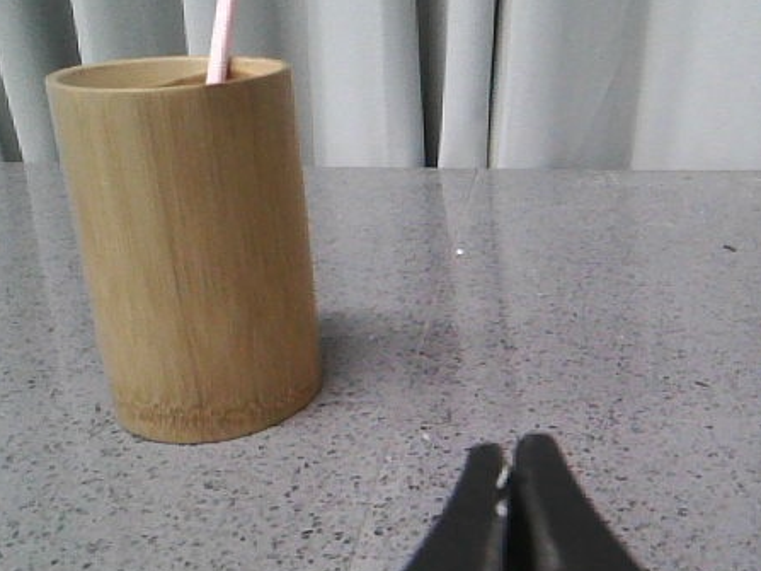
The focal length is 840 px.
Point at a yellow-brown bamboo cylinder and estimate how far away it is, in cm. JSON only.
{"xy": [184, 183], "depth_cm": 27.2}
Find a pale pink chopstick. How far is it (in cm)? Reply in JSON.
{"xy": [223, 58], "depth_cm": 32.9}
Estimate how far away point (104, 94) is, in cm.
26.0
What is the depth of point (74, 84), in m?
0.299
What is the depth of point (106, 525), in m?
0.266
